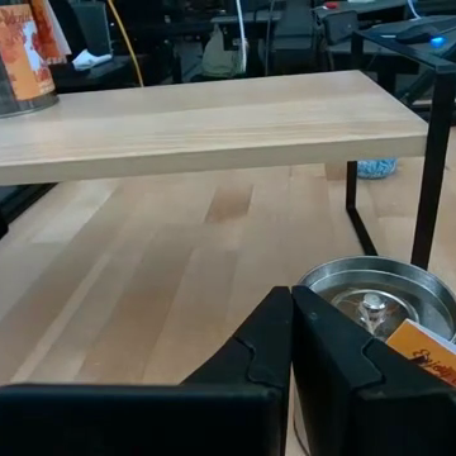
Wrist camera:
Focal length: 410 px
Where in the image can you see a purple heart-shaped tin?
no purple heart-shaped tin visible

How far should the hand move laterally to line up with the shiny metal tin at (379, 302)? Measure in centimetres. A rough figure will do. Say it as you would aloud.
five centimetres right

